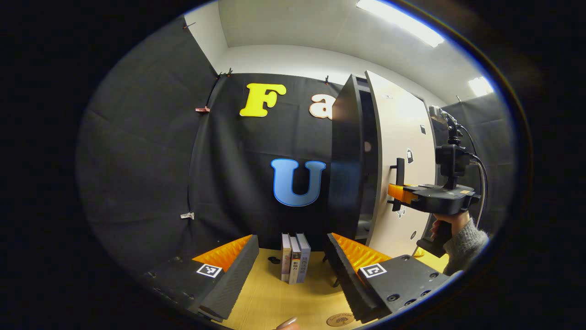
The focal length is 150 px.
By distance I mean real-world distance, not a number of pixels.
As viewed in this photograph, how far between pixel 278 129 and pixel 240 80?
0.576 meters

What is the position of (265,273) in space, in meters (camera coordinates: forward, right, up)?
(0.532, -0.125, -0.598)

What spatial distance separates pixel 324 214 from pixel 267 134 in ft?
2.184

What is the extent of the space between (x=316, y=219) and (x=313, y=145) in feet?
1.700

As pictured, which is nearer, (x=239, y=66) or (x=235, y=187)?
(x=235, y=187)

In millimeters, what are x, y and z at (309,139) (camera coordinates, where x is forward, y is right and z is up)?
(897, 116, 198)

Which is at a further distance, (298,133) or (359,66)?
(359,66)

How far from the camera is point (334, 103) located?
0.720 metres

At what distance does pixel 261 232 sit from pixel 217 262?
0.843 meters

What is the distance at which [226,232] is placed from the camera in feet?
2.600

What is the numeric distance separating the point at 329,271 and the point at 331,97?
1299 mm

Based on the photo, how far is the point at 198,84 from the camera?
2.155 feet

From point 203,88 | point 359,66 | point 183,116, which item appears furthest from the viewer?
point 359,66

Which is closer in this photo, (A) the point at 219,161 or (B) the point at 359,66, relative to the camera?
(A) the point at 219,161

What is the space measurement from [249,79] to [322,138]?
0.770m

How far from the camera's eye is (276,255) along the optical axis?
73.9 cm

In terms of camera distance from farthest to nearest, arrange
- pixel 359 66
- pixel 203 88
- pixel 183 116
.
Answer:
pixel 359 66 > pixel 203 88 > pixel 183 116

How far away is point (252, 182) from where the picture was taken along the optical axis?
0.834 meters

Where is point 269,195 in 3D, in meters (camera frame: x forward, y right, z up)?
(0.838, -0.128, -0.190)

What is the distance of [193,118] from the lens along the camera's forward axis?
71.4 cm

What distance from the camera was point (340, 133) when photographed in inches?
24.09

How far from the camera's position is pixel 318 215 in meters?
0.848

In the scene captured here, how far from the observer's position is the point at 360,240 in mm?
386
